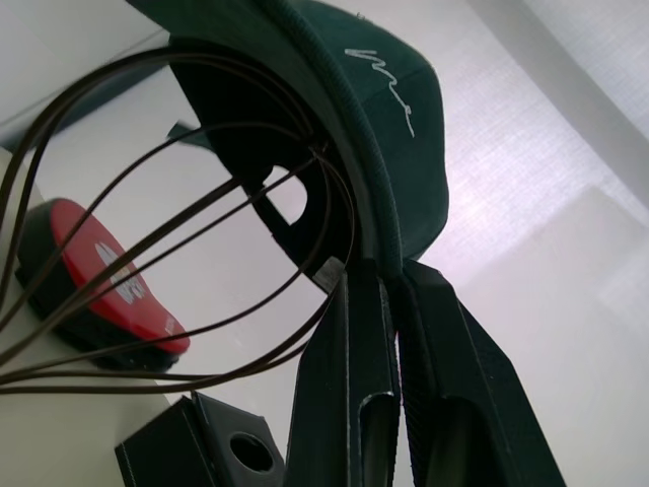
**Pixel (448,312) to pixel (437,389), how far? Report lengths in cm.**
Looks like 1.6 centimetres.

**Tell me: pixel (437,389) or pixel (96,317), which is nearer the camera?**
Pixel (437,389) is in front.

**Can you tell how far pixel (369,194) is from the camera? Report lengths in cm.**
Pixel (369,194) sits about 8.9 centimetres away.

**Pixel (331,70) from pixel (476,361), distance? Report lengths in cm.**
Estimated: 6.2 centimetres.

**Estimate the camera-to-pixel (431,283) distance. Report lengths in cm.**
It's roughly 7.9 centimetres from the lens.

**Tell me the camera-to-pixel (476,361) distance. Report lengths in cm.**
About 6.4 centimetres.

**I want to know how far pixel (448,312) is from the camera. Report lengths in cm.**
It's about 7.1 centimetres away.

